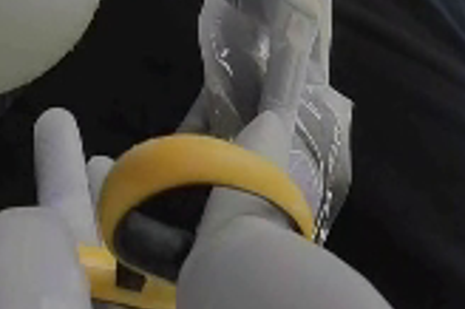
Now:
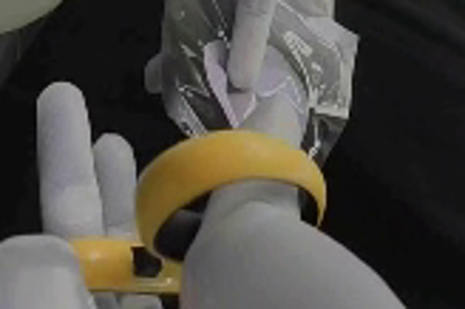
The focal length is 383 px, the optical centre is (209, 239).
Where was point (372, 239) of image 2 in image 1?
[348, 258]
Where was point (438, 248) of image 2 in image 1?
[411, 264]
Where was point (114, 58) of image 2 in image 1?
[93, 78]
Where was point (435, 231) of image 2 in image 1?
[408, 248]
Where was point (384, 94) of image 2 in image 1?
[359, 114]
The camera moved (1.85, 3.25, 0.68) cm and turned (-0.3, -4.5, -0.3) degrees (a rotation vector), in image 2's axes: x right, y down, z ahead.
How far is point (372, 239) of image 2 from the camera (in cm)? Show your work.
Match in image 1: (348, 258)
Lens distortion: too large to triangulate
Depth by eye ≈ 79.7 cm
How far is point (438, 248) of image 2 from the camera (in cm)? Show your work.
Match in image 1: (411, 264)
Lens distortion: too large to triangulate
Depth by eye ≈ 82.6 cm
